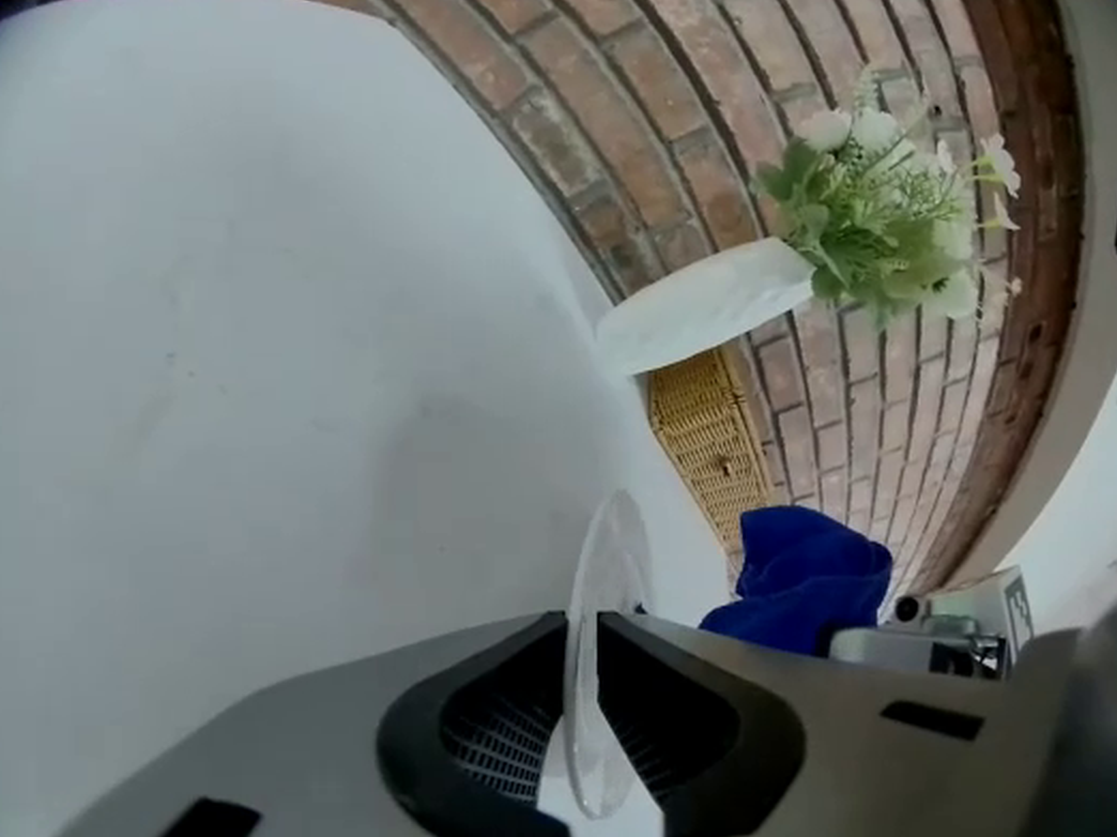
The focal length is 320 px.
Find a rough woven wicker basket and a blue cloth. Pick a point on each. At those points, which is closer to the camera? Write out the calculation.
Rough woven wicker basket: pixel (700, 418), depth ≈ 31.4 cm
Blue cloth: pixel (794, 574), depth ≈ 12.6 cm
Compare the depths: 12.6 < 31.4
Closer to the camera: blue cloth
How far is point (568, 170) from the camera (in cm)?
26.0
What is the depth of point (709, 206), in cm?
26.7
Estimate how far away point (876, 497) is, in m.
0.541
